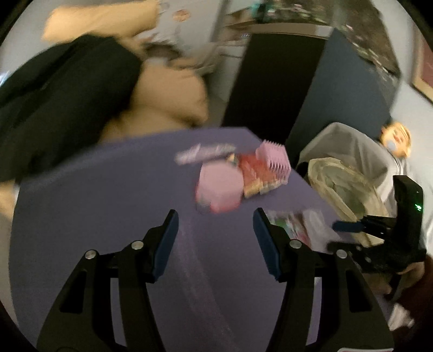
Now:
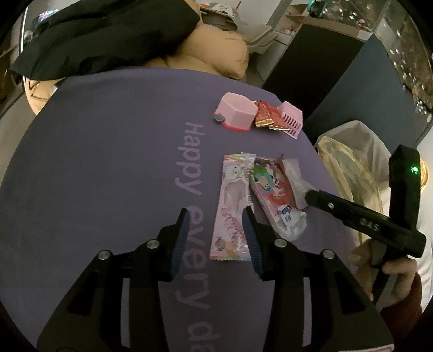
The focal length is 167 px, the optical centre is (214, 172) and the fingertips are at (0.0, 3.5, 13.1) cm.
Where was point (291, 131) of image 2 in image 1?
[281, 178]
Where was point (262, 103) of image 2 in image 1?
[244, 160]
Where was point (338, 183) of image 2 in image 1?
[339, 211]
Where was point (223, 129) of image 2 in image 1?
[212, 217]
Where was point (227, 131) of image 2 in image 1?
[218, 218]
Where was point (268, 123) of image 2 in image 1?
[257, 186]
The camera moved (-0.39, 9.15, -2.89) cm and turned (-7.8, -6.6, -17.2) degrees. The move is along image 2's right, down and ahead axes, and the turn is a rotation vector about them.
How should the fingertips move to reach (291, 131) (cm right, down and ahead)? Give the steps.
In image 1: (281, 178)
Lens distortion: too large to triangulate
Estimated depth ≈ 29.2 cm
Right of the camera ≈ 15.0 cm
Down from the camera ≈ -8.0 cm
Offset = (right, down, depth) − fingertips = (15.0, -8.0, 29.2) − (0.0, 3.5, 13.1) = (15.0, -11.5, 16.1) cm
Between the fingers? no
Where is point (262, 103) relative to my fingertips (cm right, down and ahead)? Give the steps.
In image 1: (244, 160)
Lens distortion: too large to triangulate
Estimated depth ≈ 27.6 cm
Right of the camera ≈ 8.8 cm
Down from the camera ≈ -12.6 cm
Offset = (right, down, depth) − fingertips = (8.8, -12.6, 27.6) − (0.0, 3.5, 13.1) = (8.8, -16.1, 14.5) cm
Between the fingers? no
